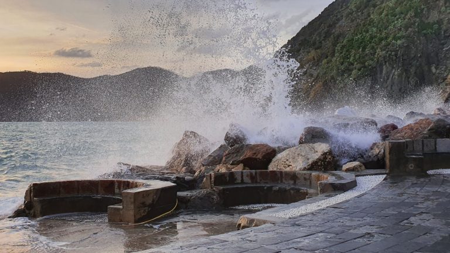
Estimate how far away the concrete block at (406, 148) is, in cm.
964.8
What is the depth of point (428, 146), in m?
9.711
